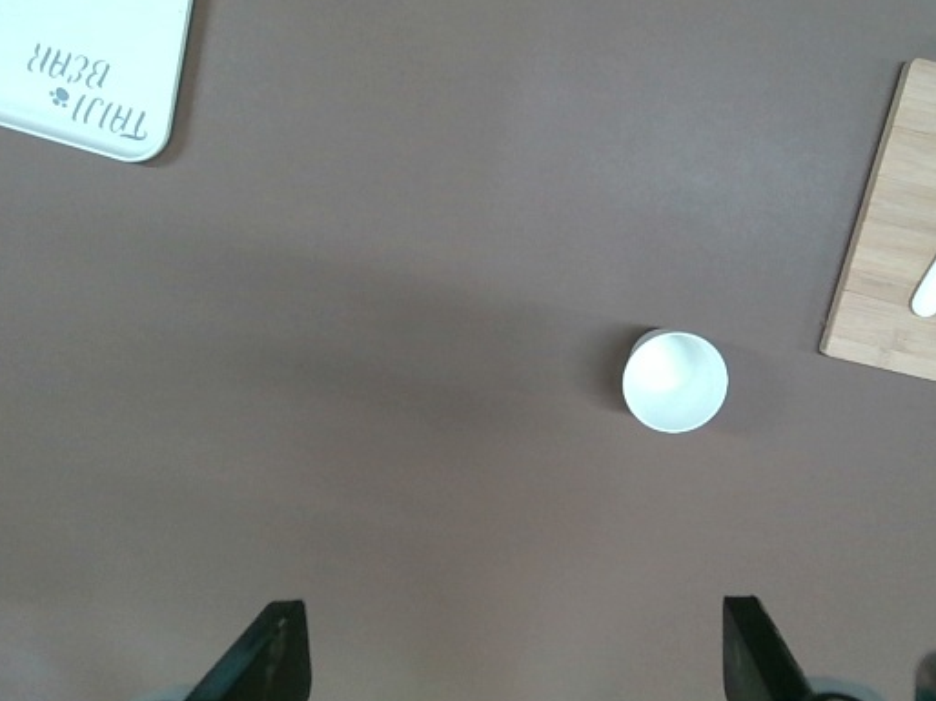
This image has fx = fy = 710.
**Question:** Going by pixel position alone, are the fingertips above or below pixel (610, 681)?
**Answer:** above

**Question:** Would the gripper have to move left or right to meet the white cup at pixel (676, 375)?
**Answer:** right

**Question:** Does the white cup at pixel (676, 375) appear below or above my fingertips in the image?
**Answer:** above

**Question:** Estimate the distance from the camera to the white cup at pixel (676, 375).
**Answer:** 0.594 meters

